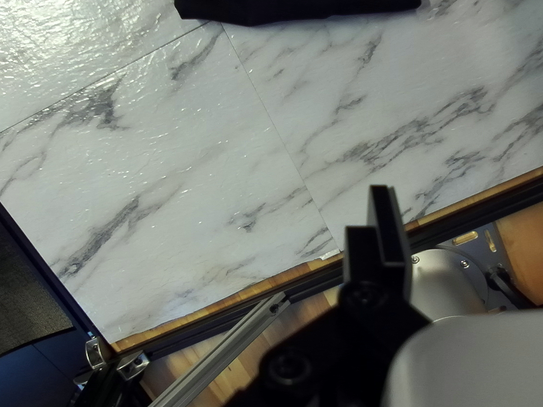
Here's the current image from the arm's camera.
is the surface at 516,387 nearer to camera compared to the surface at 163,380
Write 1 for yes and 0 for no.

1

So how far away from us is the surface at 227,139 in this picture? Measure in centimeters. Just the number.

52.8

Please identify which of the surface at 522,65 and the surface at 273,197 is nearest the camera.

surface at 522,65

